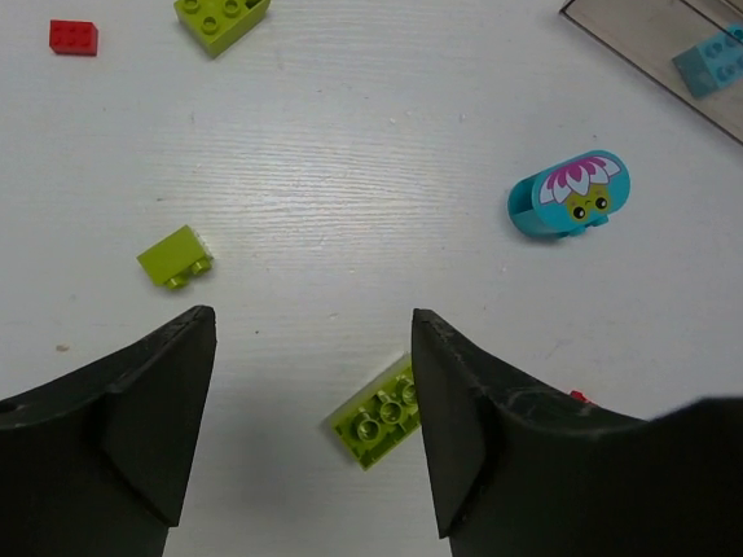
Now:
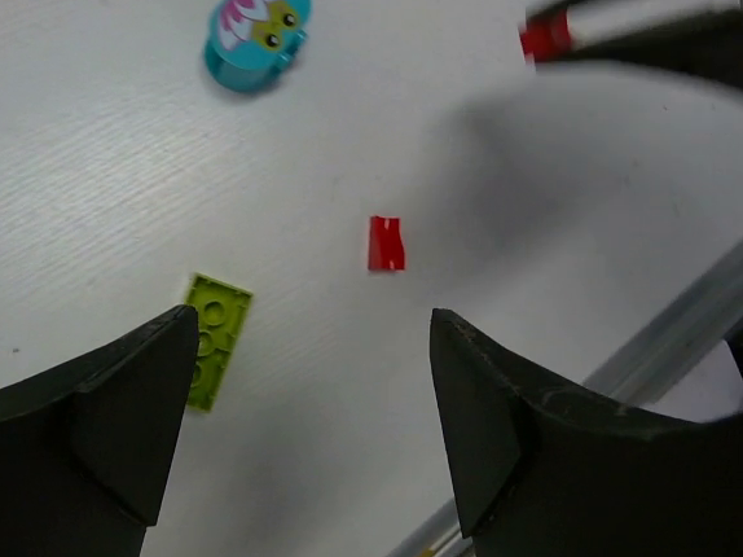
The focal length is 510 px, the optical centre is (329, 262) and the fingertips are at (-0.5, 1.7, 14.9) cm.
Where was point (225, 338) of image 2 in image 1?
[407, 418]
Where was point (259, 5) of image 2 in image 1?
[584, 182]
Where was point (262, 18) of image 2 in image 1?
[580, 192]
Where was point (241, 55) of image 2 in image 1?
[549, 212]
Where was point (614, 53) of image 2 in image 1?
out of view
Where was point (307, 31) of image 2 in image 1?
[609, 218]
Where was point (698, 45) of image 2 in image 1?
out of view
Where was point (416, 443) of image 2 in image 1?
out of view
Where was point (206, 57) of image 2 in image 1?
[511, 195]
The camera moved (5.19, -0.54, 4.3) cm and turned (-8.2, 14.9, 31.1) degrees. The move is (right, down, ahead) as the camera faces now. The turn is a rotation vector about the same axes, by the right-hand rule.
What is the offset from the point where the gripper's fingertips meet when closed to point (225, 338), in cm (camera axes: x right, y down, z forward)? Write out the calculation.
In image 1: (407, 418)
Lens distortion: small
Without the rotation = (407, 418) rotated by (8.2, -14.9, -31.1) degrees = (326, 317)
Shift in x = 326 - 225 = 101 px
Pixels from centre = 326 - 329 = -3 px
Depth = (focal length × move right - pixels from centre × move ahead) / shift = (510 × 5.19 - (-3) × 4.3) / 101 = (2646.9 - (-12.9)) / 101 = 2659.8 / 101 = 26.3 cm
Right of the camera = (x - centre x) × depth / focal length = (225 - 329) × 26.3 / 510 = -5.4 cm
Down from the camera = (y - centre y) × depth / focal length = (338 - 262) × 26.3 / 510 = 3.9 cm
From the fingertips = (right, down, depth) - fingertips = (-5.4, 3.9, 26.3) - (-0.5, 1.7, 14.9) = (-4.9, 2.2, 11.4) cm
If I closed now, would that point be between the fingertips? no
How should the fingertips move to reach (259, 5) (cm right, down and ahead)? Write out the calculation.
In image 1: (584, 182)
Lens distortion: small
Without the rotation = (584, 182) rotated by (8.2, -14.9, -31.1) degrees = (356, 33)
Shift in x = 356 - 259 = 97 px
Pixels from centre = 356 - 329 = 27 px
Depth = (focal length × move right - pixels from centre × move ahead) / shift = (510 × 5.19 - 27 × 4.3) / 97 = (2646.9 - 116.1) / 97 = 2530.8 / 97 = 26.1 cm
Right of the camera = (x - centre x) × depth / focal length = (259 - 329) × 26.1 / 510 = -3.6 cm
Down from the camera = (y - centre y) × depth / focal length = (5 - 262) × 26.1 / 510 = -13.2 cm
From the fingertips = (right, down, depth) - fingertips = (-3.6, -13.2, 26.1) - (-0.5, 1.7, 14.9) = (-3.1, -14.9, 11.2) cm
If I closed now, would that point be between the fingertips? no
